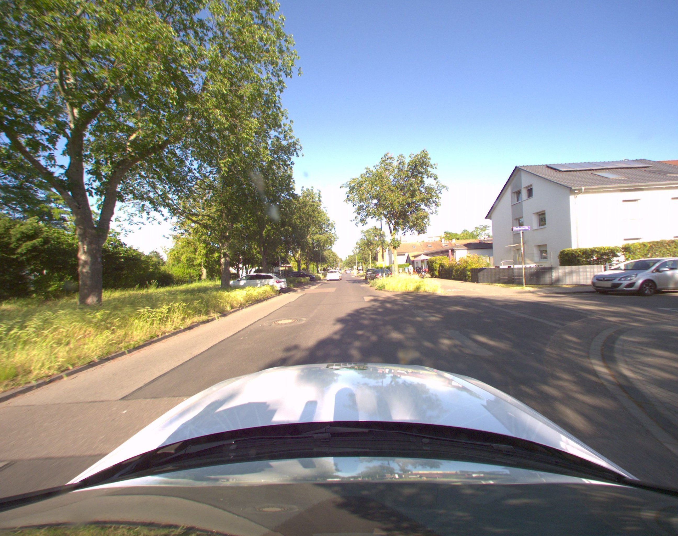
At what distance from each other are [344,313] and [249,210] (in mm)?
11942

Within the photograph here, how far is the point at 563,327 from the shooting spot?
580 centimetres

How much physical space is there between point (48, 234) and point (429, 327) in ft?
65.5

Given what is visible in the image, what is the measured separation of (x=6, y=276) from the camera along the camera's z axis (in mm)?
12445

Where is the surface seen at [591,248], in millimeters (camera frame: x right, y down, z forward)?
(15136, -1104, 15472)

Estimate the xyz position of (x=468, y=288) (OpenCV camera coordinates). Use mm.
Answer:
(7336, 1286, 14887)

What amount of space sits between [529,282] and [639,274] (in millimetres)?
5234

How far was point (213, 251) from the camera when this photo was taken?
1303 inches

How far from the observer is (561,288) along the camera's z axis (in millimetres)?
12801

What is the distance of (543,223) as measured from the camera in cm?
2211

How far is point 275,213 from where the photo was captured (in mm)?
16922

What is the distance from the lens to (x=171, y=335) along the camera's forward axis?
670cm

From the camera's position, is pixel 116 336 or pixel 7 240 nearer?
pixel 116 336

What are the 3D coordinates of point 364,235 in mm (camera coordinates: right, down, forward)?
(3339, -4836, 40599)

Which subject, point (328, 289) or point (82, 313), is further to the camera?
point (328, 289)

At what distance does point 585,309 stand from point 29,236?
24.5 metres

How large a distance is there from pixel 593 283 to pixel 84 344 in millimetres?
17086

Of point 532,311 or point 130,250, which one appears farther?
point 130,250

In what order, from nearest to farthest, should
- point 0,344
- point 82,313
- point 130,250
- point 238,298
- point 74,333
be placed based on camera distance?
1. point 0,344
2. point 74,333
3. point 82,313
4. point 238,298
5. point 130,250

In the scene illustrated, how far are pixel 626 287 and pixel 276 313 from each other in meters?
13.5

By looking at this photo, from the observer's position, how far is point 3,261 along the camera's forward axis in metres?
12.6

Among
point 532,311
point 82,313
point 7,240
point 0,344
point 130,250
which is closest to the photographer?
point 0,344

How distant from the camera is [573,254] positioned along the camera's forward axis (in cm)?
1669
